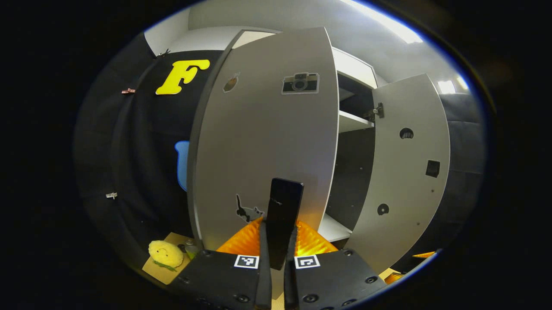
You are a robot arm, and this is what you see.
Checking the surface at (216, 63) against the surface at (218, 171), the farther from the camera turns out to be the surface at (216, 63).
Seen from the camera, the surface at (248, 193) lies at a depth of 5.0 inches.
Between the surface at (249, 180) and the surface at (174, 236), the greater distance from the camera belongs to the surface at (174, 236).
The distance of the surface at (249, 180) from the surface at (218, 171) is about 1.4 inches.
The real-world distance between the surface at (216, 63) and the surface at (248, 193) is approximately 8.7 inches.
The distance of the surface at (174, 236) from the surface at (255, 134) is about 9.5 inches.
